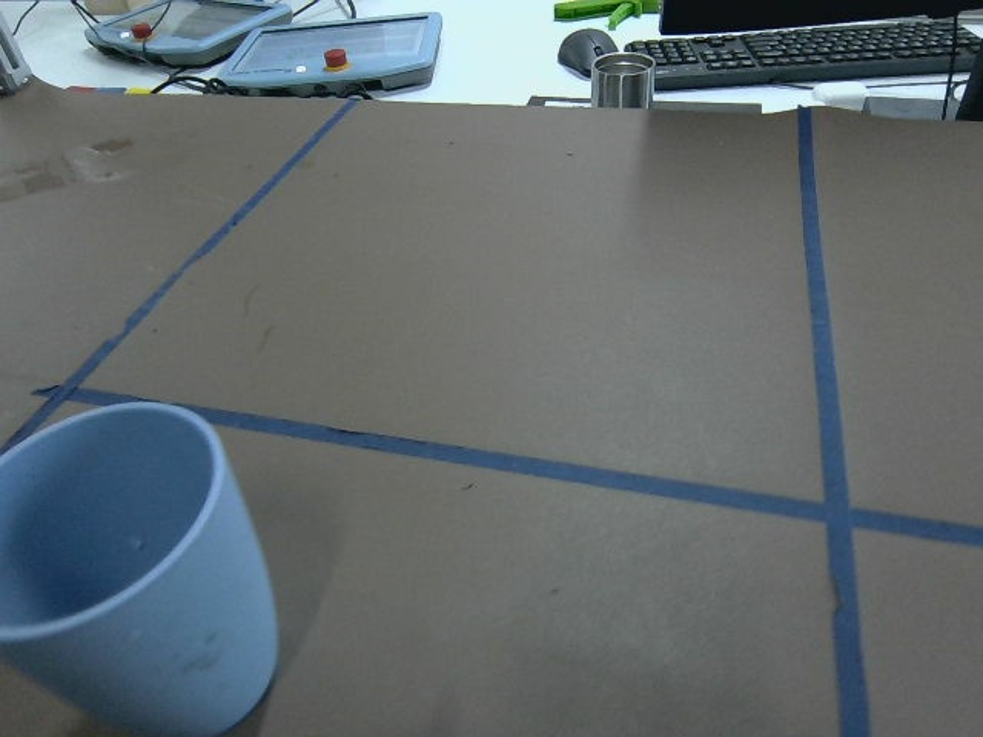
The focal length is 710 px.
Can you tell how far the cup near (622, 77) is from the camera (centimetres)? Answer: It's about 62.9 cm away.
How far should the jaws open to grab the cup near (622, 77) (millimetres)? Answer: That'd be about 55 mm.
